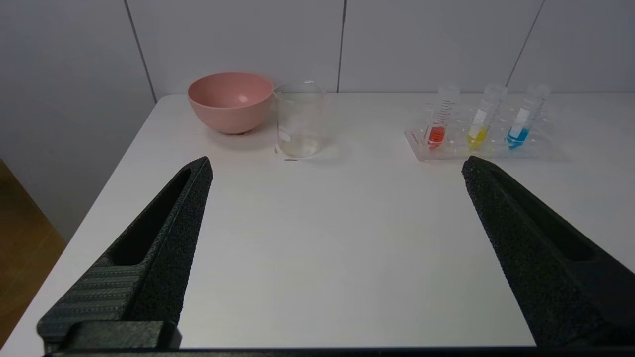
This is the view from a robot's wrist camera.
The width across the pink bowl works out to 126 millimeters.
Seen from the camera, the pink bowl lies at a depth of 609 millimeters.
